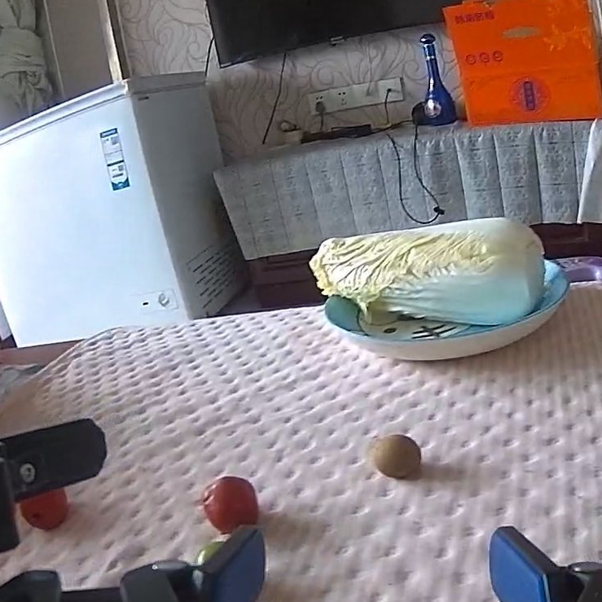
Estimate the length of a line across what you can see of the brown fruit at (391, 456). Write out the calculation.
Physical span ≈ 2.9 cm
Opposite edges: (368, 456), (421, 456)
Span in the image = 421 - 368 = 53 px
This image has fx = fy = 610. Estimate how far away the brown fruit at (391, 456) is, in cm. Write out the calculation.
Depth = focal length * physical span / span in the image = 610 * 2.9 / 53 = 33.4 cm
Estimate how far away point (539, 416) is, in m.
0.361
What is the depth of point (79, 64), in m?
2.054
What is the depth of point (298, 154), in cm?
175.8
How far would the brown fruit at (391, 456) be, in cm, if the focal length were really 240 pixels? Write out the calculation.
Depth = focal length * physical span / span in the image = 240 * 2.9 / 53 = 13.1 cm
